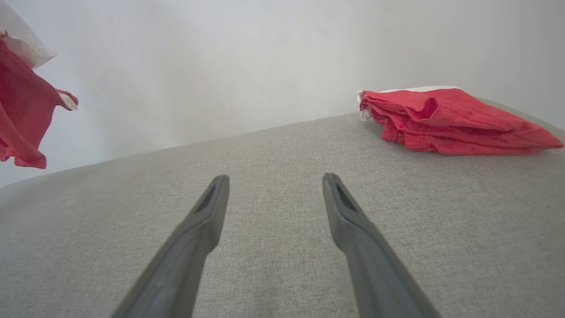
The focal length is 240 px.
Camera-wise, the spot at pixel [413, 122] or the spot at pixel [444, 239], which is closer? spot at pixel [444, 239]
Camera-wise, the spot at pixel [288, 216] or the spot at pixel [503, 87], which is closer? spot at pixel [288, 216]
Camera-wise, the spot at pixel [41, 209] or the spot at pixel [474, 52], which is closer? spot at pixel [41, 209]
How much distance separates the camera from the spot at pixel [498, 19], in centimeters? 47.8
